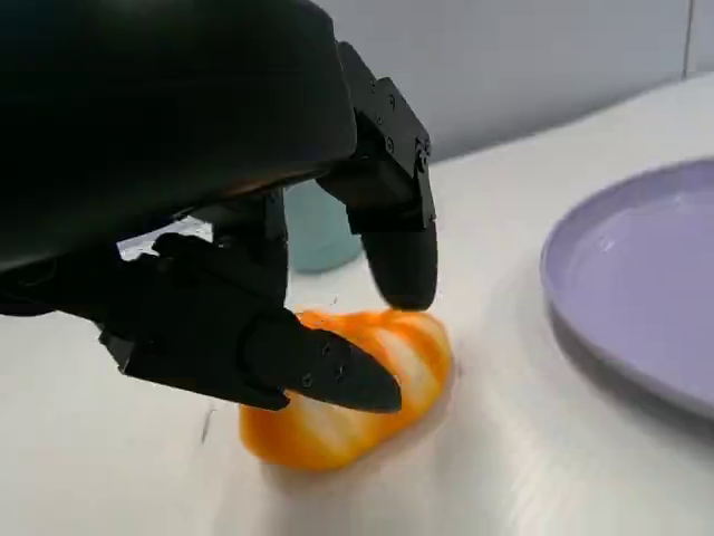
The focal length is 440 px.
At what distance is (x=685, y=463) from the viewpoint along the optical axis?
0.15 meters

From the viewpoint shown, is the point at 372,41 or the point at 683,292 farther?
the point at 372,41

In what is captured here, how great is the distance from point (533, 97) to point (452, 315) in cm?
30.2

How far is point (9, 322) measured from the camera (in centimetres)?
46.7

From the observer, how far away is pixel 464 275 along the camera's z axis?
279mm

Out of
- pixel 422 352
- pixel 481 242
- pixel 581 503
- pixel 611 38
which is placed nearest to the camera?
pixel 581 503

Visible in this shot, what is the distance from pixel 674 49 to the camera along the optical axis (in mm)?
406

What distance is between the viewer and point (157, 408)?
0.27 m

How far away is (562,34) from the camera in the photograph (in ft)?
1.33

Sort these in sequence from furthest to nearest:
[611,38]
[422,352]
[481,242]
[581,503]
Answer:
[611,38] > [481,242] > [422,352] > [581,503]

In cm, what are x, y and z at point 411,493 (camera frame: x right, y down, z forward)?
(1.9, 8.8, 17.1)

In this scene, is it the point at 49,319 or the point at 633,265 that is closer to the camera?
the point at 633,265

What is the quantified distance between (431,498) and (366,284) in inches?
6.43

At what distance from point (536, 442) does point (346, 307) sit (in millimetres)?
151

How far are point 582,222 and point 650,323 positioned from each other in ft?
0.23

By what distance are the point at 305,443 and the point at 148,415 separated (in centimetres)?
14.1

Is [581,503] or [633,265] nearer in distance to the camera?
[581,503]

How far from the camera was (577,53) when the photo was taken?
16.30 inches

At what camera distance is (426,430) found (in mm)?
193

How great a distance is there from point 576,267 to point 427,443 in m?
0.12

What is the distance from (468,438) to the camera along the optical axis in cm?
18.3

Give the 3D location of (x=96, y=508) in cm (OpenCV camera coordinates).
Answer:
(-13.2, 11.9, 21.6)

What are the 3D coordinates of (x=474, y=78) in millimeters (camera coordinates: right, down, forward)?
(111, -190, 434)
